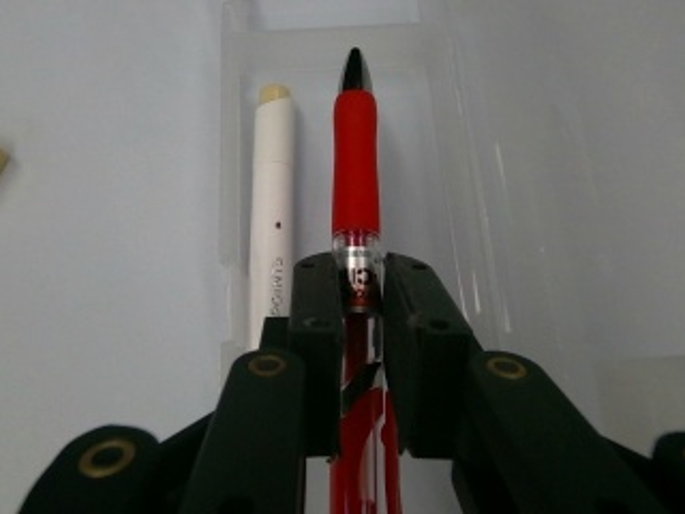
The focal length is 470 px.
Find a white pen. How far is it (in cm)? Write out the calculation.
Location: (272, 144)
Edge pixels: (252, 217), (292, 218)
Span in pixels = sqrt((292 - 252)**2 + (218 - 217)**2) = 40 px
Real span ~ 1.2 cm
Distance from the camera = focal length * real span / span in pixels = 470 * 1.2 / 40 = 14.1 cm
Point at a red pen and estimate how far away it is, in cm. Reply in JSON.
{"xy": [364, 465], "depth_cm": 8.3}
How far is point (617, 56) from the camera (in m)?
0.163
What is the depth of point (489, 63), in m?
0.164
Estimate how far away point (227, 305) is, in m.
0.142
